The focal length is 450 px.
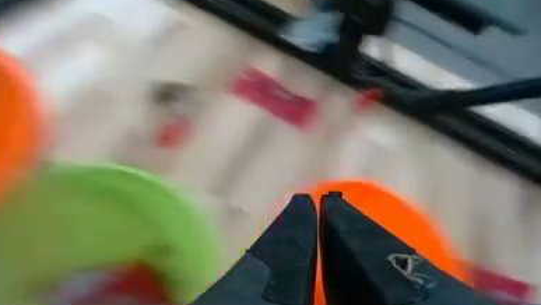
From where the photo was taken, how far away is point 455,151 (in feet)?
2.029

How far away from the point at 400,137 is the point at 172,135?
302 mm

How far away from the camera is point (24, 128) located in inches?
10.99

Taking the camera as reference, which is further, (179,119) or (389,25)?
(389,25)

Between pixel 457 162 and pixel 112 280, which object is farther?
pixel 457 162

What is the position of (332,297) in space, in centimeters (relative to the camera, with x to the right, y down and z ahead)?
(1.2, 2.9, 9.1)

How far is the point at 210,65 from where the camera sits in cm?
58.1

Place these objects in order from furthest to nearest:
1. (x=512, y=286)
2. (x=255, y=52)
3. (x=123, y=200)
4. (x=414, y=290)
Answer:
(x=255, y=52), (x=512, y=286), (x=123, y=200), (x=414, y=290)

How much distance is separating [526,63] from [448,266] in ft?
9.485

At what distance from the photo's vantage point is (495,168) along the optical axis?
0.622 m

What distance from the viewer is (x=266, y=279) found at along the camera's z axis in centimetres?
6.7

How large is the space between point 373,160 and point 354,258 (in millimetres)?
496

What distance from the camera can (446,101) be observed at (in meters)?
0.633

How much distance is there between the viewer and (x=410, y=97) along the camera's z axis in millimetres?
636

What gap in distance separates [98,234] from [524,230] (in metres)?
0.493

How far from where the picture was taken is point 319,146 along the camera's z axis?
54.3 cm

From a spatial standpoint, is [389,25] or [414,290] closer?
[414,290]

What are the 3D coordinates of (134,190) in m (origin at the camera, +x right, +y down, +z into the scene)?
(-0.093, 0.026, 0.313)

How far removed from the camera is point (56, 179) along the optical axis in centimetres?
29.0

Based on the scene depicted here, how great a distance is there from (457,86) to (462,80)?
28mm

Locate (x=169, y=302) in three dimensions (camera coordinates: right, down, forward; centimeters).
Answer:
(-7.2, 10.8, 33.1)

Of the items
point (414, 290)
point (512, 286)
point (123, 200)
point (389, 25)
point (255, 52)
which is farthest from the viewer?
point (255, 52)

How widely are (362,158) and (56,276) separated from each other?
354 millimetres
